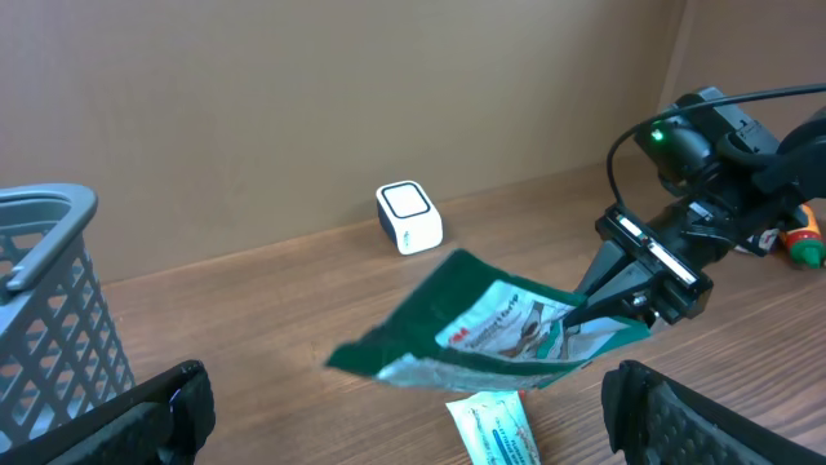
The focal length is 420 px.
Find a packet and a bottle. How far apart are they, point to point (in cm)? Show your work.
Packet: pixel (488, 415), depth ≈ 44.9 cm
Bottle: pixel (802, 243), depth ≈ 66.7 cm
Gap in the image plane ≈ 57.4 cm
Depth gap = 66.7 - 44.9 = 21.8 cm
Straight-line distance = sqrt(gap in the image plane^2 + depth gap^2) = sqrt(57.4^2 + 21.8^2) = 61.4 cm
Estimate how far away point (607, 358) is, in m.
0.529
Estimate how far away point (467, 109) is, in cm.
82.2
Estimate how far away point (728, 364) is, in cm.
51.3
